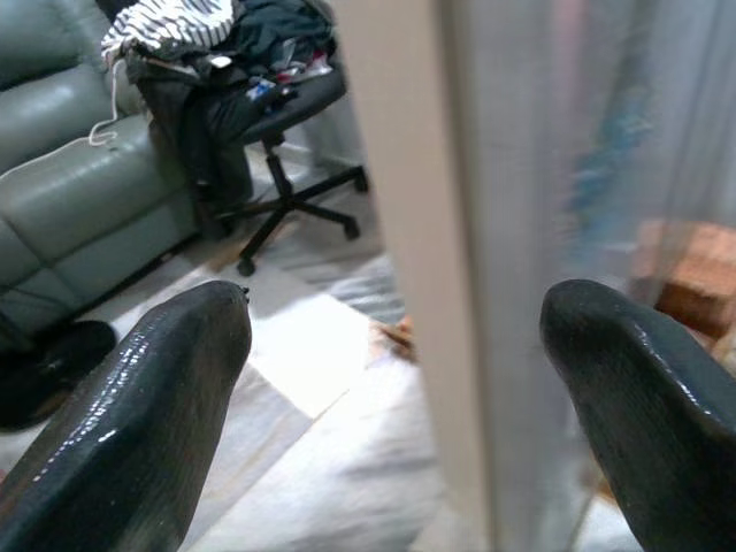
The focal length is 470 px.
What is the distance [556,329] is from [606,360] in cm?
1.7

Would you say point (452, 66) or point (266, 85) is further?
point (266, 85)

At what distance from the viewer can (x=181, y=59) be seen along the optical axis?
3.619ft

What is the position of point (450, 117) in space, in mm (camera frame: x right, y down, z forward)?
(44, -87, 257)

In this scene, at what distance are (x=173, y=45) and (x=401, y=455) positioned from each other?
105.1 centimetres

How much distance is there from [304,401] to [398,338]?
0.822ft

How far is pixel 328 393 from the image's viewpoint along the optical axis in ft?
3.379

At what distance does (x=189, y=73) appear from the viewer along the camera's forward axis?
1.089 metres

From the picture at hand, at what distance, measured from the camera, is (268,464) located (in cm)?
93.4

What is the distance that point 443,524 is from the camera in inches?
31.25

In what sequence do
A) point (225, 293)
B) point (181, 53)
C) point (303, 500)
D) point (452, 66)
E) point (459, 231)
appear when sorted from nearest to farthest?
point (225, 293) < point (452, 66) < point (459, 231) < point (303, 500) < point (181, 53)

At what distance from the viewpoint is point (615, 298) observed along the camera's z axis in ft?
0.267

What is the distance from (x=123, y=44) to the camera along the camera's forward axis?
3.600 feet

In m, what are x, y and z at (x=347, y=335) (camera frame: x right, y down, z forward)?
(-0.056, 0.145, 1.152)

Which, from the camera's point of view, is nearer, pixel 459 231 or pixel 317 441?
pixel 459 231

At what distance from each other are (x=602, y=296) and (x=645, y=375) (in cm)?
2.0

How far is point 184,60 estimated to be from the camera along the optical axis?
1106 mm

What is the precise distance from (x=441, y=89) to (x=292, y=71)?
1093 millimetres

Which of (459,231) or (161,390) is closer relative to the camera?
(161,390)

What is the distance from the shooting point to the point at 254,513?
2.847 feet

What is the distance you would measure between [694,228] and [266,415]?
91.0 cm

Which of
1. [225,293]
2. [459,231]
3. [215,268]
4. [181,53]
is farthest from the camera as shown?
[215,268]

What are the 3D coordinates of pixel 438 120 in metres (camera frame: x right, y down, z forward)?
(0.038, -0.087, 0.262)
